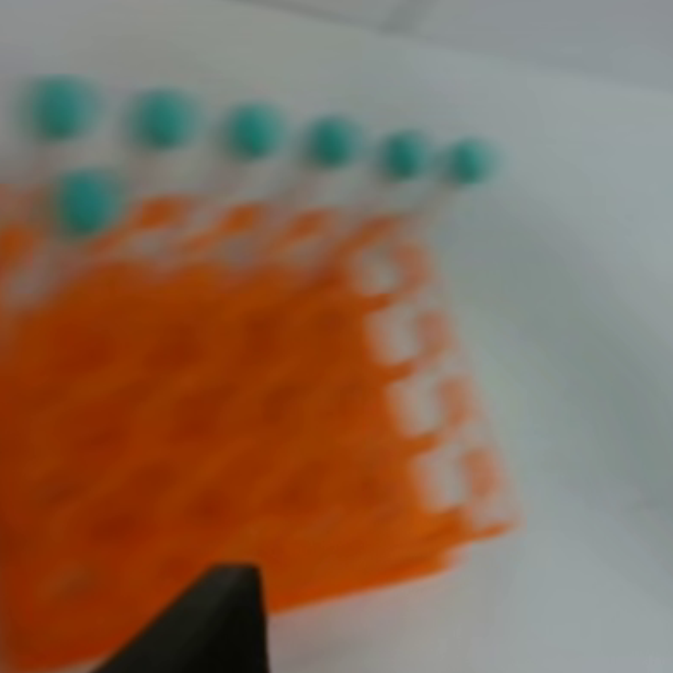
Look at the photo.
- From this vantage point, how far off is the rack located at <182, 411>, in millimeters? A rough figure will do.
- 413 mm
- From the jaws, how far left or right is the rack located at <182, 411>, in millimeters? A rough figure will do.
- 120 mm left
